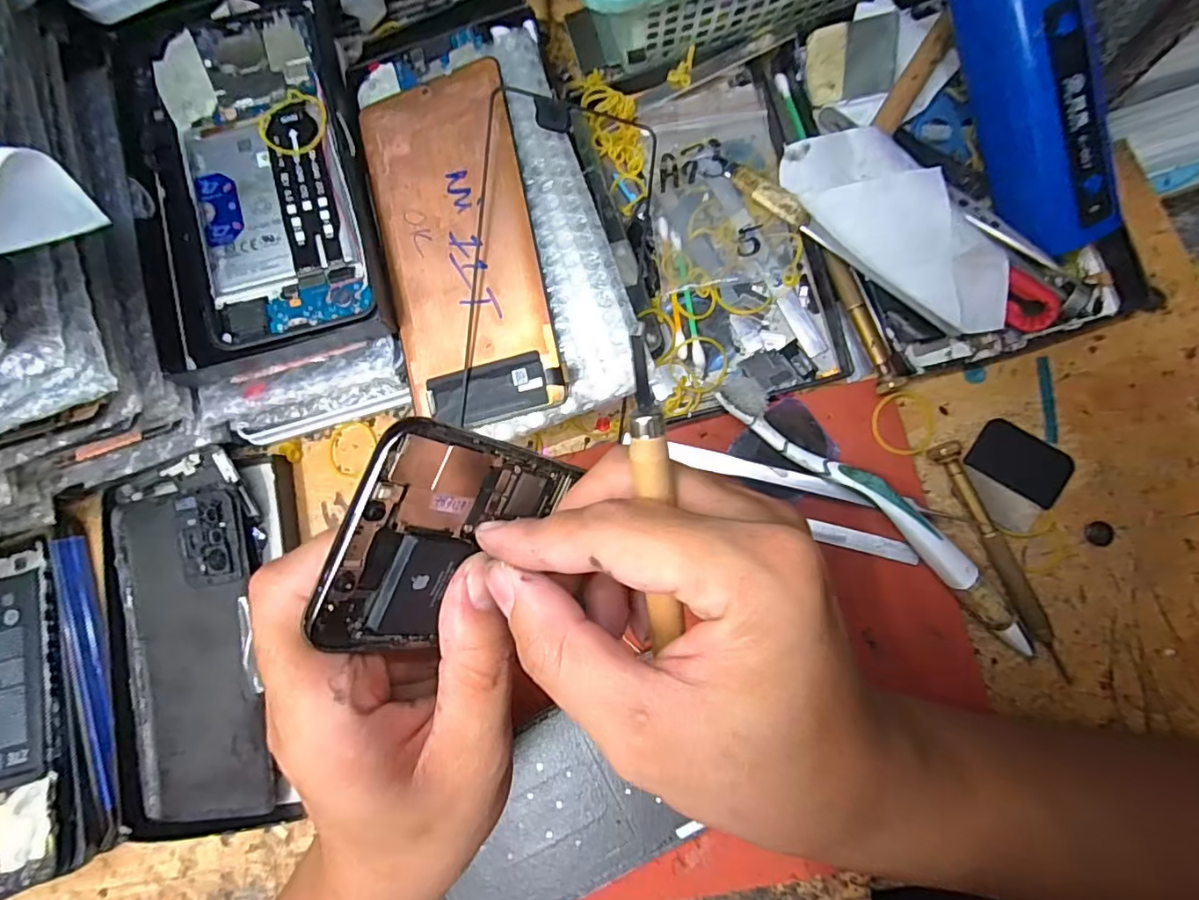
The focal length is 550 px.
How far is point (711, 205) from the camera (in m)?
0.261
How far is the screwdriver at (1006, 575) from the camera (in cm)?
23.9
